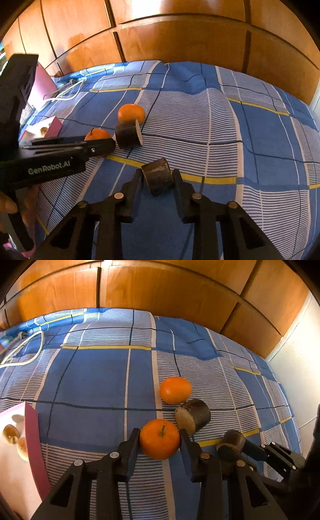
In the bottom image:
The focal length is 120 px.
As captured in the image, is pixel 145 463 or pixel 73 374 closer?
pixel 145 463

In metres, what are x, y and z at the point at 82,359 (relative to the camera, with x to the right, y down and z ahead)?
(-0.115, -0.059, 0.153)

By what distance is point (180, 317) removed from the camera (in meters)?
0.286

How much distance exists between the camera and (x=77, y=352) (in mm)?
157

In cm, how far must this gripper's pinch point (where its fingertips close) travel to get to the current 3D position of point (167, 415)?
2.4

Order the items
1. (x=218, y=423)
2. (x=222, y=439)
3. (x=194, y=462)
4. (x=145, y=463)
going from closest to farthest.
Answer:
(x=194, y=462)
(x=145, y=463)
(x=222, y=439)
(x=218, y=423)

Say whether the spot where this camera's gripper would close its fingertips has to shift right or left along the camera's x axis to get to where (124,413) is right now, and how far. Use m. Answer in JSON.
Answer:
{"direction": "left", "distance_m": 0.038}

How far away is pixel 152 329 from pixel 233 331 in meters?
0.322

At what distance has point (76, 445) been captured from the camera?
0.324 ft

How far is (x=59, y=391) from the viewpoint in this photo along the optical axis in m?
0.120

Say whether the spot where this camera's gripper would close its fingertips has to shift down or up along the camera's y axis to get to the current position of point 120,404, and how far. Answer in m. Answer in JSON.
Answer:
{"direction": "up", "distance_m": 0.028}

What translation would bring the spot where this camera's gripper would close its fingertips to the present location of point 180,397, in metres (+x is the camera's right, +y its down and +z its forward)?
(0.024, -0.037, 0.005)

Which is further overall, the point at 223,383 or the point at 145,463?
the point at 223,383

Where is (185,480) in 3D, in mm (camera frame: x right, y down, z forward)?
(28, 87, 108)

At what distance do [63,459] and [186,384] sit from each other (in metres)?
0.163

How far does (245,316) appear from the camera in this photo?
0.267 m

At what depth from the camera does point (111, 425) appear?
122mm

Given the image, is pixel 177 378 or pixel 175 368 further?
pixel 175 368

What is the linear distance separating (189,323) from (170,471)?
31.5 cm

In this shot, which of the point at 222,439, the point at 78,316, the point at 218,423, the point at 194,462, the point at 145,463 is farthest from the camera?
the point at 78,316

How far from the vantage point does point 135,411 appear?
13.8 cm

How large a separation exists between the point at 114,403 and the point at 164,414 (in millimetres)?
61

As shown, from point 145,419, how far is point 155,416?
0.45 inches

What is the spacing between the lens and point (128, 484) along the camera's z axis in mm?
94

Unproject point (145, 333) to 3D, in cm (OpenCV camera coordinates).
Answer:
(-2.5, -11.8, 19.9)

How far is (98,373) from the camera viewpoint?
0.488 ft

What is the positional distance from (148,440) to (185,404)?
56 millimetres
